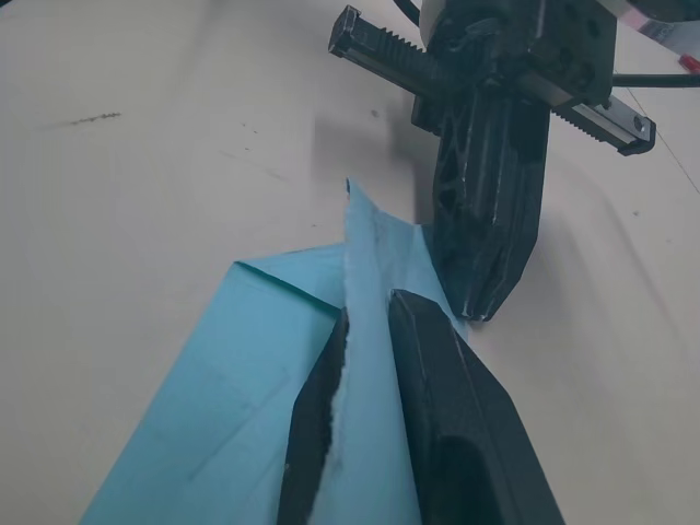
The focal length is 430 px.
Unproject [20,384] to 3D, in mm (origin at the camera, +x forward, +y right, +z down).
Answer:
(87, -68, 26)

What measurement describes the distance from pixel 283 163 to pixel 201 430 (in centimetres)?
9.6

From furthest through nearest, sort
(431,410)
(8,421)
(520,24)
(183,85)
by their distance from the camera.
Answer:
(183,85), (520,24), (8,421), (431,410)

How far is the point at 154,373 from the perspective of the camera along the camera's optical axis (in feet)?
0.313

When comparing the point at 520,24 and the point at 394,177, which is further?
the point at 394,177

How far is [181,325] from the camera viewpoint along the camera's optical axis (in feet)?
0.342

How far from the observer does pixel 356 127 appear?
0.586 feet

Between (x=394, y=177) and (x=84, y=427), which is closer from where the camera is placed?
(x=84, y=427)

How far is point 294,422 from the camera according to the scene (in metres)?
0.068

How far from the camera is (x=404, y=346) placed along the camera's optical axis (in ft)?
0.240

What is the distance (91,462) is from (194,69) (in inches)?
5.40

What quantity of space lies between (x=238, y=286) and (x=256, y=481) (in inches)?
1.84

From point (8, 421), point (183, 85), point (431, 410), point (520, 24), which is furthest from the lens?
point (183, 85)

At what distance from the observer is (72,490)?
0.081 metres

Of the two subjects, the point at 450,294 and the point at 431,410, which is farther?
the point at 450,294

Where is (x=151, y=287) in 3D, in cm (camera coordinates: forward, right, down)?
(10.8, -5.0, 0.7)

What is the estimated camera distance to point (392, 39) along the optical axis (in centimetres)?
13.7

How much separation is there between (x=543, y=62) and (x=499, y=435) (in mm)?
99

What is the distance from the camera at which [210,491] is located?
81 mm

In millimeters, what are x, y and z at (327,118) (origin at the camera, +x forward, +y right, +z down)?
(175, -9, -58)

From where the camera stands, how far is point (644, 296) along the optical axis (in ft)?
0.648

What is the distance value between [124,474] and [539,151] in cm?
13.7

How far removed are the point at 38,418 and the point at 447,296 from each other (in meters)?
0.106
